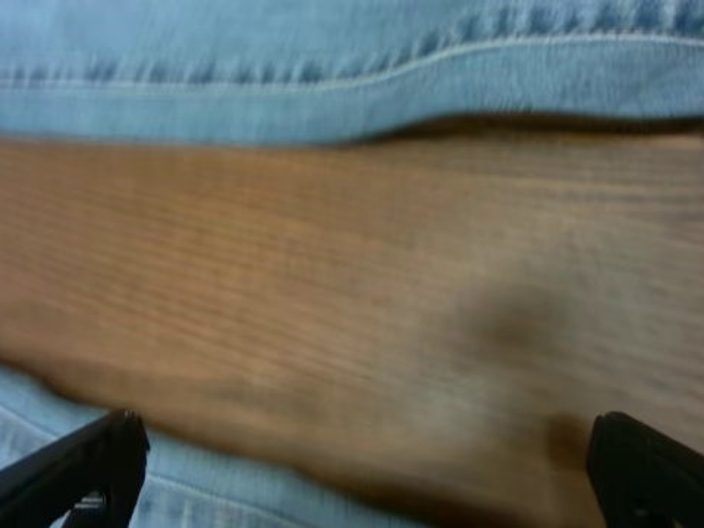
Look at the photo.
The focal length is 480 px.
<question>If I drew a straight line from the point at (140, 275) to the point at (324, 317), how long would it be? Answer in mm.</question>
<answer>Approximately 76 mm.</answer>
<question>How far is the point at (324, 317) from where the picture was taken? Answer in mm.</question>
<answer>Approximately 152 mm.</answer>
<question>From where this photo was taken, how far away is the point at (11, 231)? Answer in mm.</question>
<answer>Approximately 205 mm.</answer>
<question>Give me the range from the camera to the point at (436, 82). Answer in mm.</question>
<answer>Approximately 156 mm.</answer>
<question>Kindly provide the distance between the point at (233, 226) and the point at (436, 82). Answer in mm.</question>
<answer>Approximately 85 mm.</answer>
